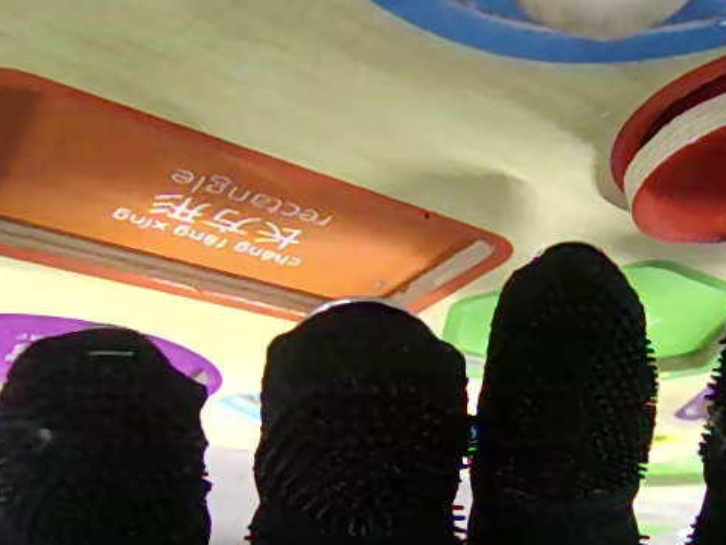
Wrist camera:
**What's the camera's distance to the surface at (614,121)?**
~8.2 cm

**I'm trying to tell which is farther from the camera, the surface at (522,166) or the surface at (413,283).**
The surface at (413,283)

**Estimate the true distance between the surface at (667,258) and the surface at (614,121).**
~3.4 cm

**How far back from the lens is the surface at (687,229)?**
~9.9 cm

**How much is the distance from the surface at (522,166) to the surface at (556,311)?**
~1.7 cm

